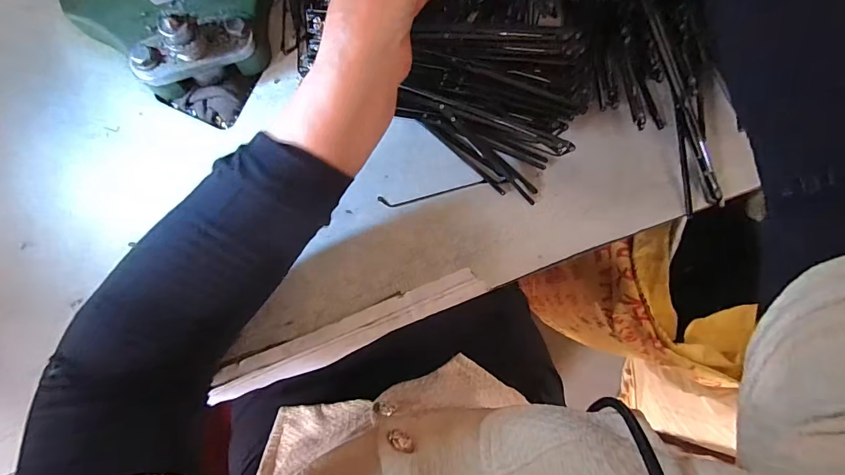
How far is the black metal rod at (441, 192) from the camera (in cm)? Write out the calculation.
Edges: (377, 197), (505, 182)
True size ≈ 9.7 cm
Size in pixels = √((505 − 377)² + (197 − 182)²) = 129 px
Focal length ≈ 410 px
Depth = focal length × true size / size in pixels = 410 × 9.7 / 129 = 30.8 cm
